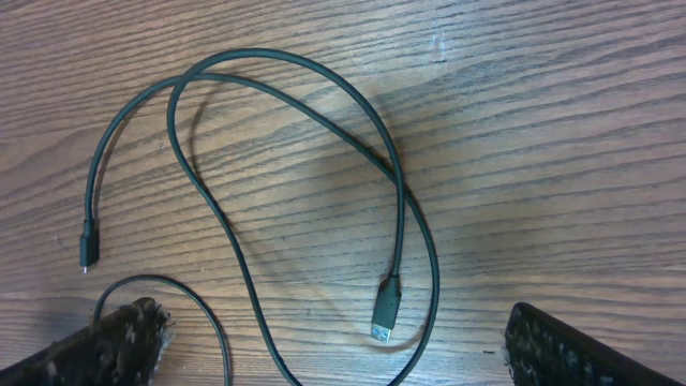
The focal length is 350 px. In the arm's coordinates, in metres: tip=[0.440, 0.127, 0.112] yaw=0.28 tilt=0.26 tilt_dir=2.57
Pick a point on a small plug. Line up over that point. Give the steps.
Small plug: at (387, 305)
Going straight down, the gripper lands at: (374, 205)
Error right in the picture ~ 0.009 m
Error up in the picture ~ -0.062 m
Picture right, in the arm's axes = (cos(yaw), sin(yaw)) = (cos(0.28), sin(0.28)) = (0.961, 0.276)
Picture up, in the arm's axes = (-sin(yaw), cos(yaw)) = (-0.276, 0.961)
Move = error right * picture right + error up * picture up = 0.009 * (0.961, 0.276) + (-0.062) * (-0.276, 0.961) = (0.026, -0.057) m
New position = tip + move = (0.440, 0.127) + (0.026, -0.057) = (0.466, 0.070) m
Length of the move = sqrt(0.026**2 + (-0.057)**2) = 0.063 m
Already lined up (within 0.02 m)? 0.063 >= 0.02, so no
